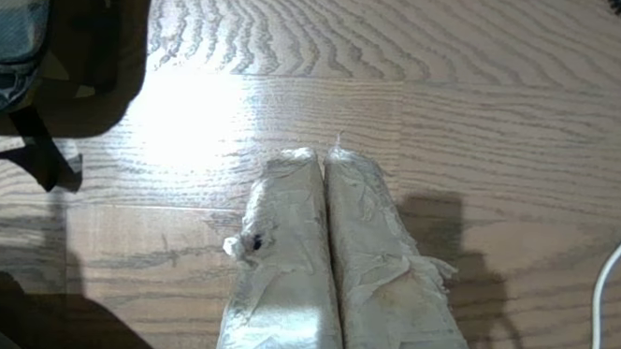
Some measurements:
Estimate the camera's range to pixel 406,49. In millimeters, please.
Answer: 602 millimetres.
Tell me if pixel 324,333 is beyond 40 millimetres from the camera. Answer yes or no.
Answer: Yes.
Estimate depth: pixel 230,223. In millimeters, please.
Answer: 596 millimetres.
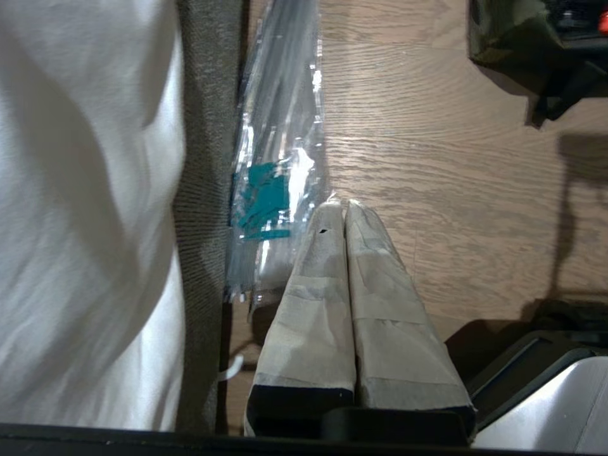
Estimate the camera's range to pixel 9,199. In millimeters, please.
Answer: 132 millimetres.
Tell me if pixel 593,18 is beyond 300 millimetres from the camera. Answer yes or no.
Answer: Yes.
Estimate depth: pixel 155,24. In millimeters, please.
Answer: 233 millimetres.
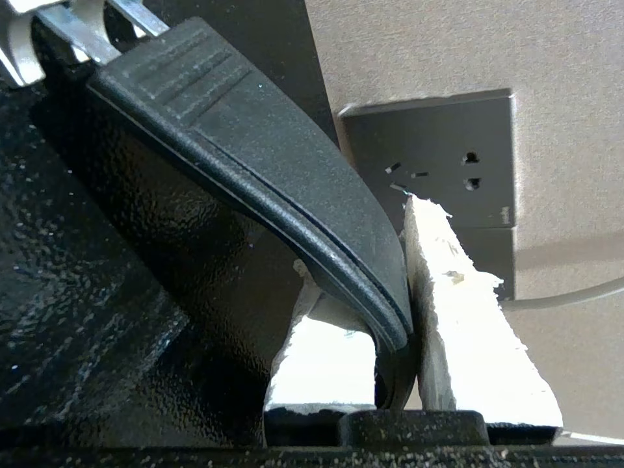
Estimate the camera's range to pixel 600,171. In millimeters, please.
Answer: 232 millimetres.
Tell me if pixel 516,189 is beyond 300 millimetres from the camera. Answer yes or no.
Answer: No.
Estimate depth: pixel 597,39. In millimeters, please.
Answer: 187 millimetres.
